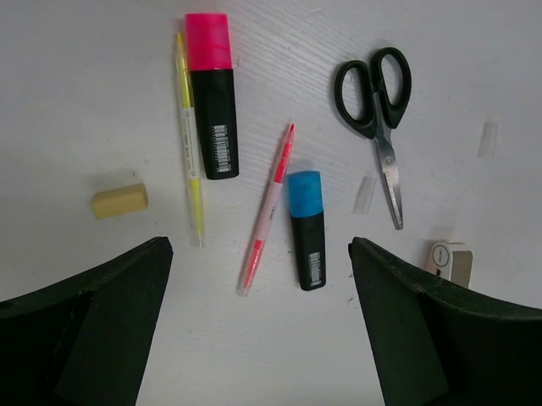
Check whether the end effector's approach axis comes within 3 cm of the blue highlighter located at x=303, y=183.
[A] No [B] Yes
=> [A]
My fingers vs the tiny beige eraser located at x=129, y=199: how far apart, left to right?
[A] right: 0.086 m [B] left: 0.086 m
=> [B]
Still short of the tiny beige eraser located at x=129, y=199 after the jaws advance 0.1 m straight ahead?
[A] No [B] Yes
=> [A]
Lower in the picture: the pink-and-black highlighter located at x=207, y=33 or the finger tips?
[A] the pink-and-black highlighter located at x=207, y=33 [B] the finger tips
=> [B]
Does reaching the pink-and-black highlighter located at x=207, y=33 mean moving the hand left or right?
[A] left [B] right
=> [A]
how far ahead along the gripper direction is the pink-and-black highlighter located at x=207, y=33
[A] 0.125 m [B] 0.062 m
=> [A]
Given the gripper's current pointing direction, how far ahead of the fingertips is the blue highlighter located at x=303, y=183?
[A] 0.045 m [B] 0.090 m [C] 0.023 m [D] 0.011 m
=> [B]
